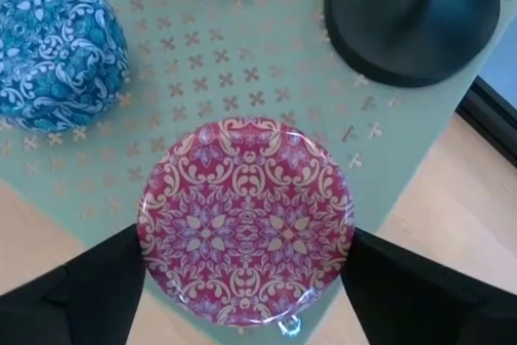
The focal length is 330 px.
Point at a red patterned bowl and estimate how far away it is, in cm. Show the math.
Position in the image: (246, 222)
Opposite edges: (159, 161), (333, 282)
Span in pixels = sqrt((333 - 159)^2 + (282 - 161)^2) = 212 px
Real span: about 5.9 cm
Depth = focal length * real span / span in pixels = 330 * 5.9 / 212 = 9.2 cm
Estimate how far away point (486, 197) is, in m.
0.25
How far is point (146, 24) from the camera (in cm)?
14.7
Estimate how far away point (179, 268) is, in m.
0.09
